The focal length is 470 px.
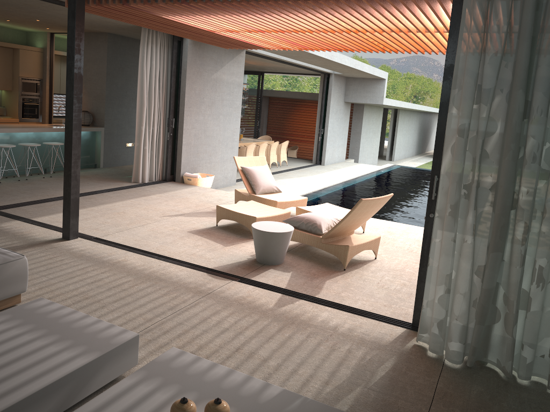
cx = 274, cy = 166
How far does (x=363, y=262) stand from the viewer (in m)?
5.53

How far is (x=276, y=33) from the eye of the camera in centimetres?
702

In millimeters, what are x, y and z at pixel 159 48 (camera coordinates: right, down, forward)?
(-2238, -2288, 9218)

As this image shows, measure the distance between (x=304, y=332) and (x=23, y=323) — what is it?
1.95 m

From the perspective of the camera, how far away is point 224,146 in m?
10.9

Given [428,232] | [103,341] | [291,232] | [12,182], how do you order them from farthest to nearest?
[12,182] > [291,232] > [428,232] > [103,341]

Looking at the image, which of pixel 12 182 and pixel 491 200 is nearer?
pixel 491 200

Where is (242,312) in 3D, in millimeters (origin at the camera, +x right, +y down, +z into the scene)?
(-268, 1207, 3911)

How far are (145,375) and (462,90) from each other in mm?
2672

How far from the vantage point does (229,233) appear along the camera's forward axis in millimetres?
6268

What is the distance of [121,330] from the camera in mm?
2951

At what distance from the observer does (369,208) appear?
5.30m

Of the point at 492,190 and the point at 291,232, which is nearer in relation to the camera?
the point at 492,190

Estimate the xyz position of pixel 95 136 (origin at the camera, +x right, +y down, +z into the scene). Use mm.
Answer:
(-3973, -657, 10496)

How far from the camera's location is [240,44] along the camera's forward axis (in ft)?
29.1

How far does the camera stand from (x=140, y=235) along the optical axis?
5871mm

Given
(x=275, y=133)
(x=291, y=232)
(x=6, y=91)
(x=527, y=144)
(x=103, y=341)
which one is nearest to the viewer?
(x=103, y=341)

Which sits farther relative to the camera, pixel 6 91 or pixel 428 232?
pixel 6 91

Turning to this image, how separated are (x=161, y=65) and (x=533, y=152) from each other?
298 inches

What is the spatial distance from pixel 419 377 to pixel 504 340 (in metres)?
0.65

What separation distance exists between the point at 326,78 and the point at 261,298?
523 inches

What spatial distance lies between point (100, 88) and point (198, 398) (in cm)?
926

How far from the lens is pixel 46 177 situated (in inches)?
351
